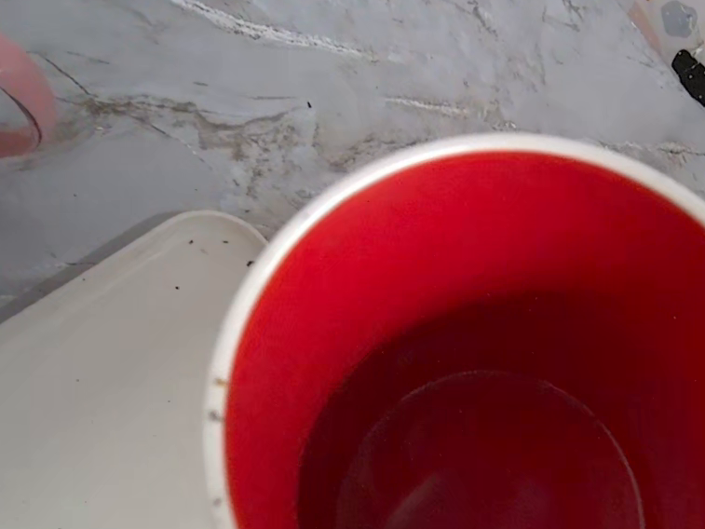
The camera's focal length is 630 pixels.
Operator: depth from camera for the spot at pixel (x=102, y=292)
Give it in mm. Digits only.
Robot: 370
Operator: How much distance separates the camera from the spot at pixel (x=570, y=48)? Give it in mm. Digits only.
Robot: 573
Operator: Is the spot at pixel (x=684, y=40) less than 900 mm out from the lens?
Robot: yes
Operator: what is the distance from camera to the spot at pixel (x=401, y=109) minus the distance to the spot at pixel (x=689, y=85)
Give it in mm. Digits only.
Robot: -186
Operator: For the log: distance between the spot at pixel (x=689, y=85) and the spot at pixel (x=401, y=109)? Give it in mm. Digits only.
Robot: 388
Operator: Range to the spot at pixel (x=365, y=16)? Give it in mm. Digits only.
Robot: 513
